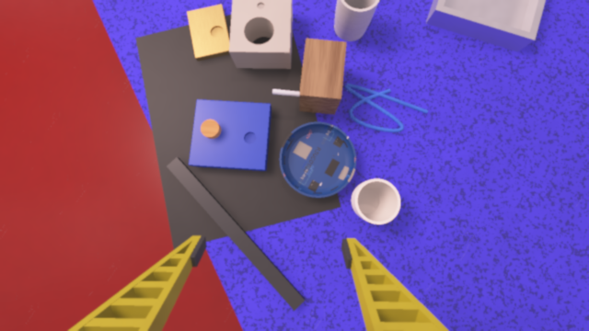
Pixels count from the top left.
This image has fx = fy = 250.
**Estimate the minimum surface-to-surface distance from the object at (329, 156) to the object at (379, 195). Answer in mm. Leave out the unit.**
11

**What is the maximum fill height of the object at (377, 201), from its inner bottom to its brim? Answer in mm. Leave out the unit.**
44

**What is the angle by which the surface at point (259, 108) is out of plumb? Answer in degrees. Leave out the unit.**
90

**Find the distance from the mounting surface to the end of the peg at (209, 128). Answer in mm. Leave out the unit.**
10

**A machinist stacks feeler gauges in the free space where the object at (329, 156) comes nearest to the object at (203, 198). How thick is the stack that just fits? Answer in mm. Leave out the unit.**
82

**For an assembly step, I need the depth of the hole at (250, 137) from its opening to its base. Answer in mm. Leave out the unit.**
5

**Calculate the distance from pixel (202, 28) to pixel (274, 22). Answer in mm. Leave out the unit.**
109

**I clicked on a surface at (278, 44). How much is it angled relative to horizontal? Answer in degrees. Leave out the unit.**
0

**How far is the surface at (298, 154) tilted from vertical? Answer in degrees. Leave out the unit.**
90

